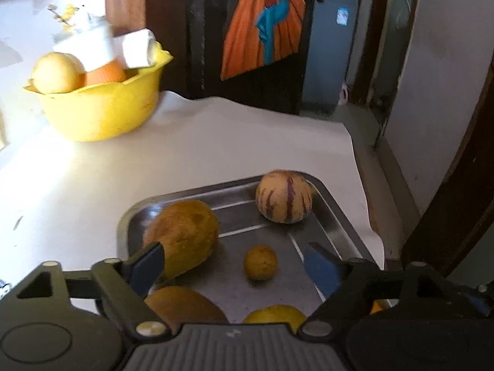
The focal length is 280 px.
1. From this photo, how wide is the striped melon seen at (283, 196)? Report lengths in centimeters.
5.1 cm
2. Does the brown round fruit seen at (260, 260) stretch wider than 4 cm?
no
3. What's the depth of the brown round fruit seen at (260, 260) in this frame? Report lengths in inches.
8.4 in
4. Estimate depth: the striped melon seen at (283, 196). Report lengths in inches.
9.4 in
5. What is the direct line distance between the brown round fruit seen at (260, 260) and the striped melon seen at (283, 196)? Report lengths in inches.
2.3 in
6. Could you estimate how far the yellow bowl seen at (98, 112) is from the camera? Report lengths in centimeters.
30.9 cm
